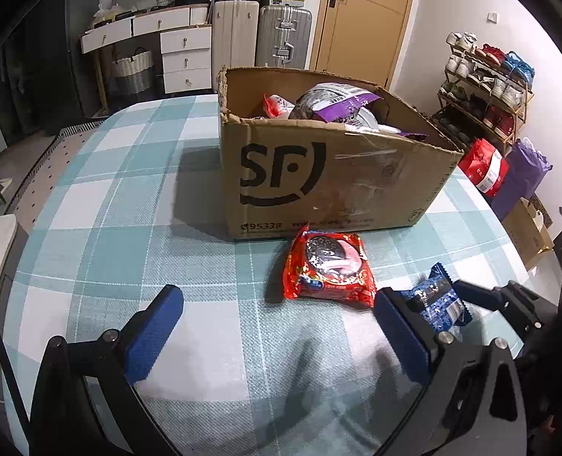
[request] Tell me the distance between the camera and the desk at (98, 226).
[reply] 183 millimeters
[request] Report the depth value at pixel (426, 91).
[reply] 1524 millimeters
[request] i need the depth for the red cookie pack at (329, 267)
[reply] 159 millimeters
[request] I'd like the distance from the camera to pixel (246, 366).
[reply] 133 millimeters
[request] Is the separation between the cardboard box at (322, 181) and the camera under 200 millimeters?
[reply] yes
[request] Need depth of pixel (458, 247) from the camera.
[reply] 220 millimeters
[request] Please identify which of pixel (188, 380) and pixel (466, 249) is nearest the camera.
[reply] pixel (188, 380)
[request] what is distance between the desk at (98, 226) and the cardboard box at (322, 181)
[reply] 221 millimeters
